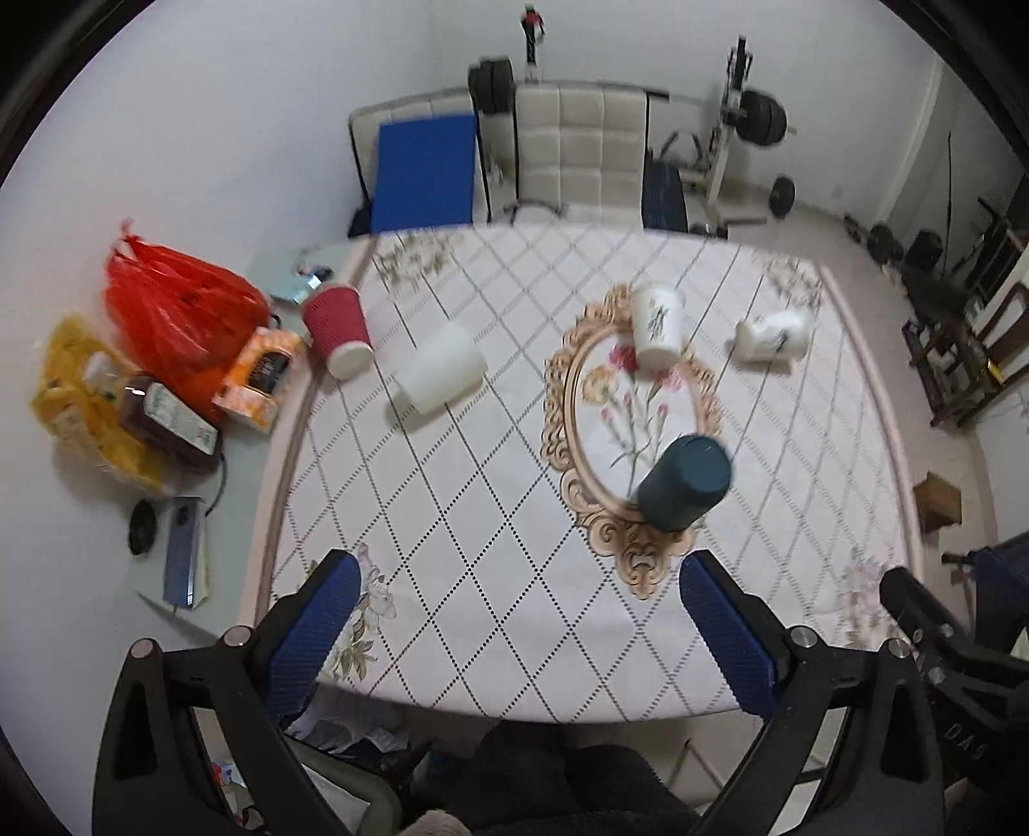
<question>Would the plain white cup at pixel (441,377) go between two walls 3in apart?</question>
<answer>no</answer>
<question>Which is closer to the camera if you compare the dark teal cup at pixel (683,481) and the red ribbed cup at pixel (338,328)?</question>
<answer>dark teal cup</answer>
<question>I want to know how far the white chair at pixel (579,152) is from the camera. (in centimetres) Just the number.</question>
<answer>95.4</answer>
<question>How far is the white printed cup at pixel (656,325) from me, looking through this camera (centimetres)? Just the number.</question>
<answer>41.8</answer>
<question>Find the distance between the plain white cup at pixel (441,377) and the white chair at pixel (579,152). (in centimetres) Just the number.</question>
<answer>99.3</answer>
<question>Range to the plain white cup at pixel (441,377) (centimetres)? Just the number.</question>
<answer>41.6</answer>
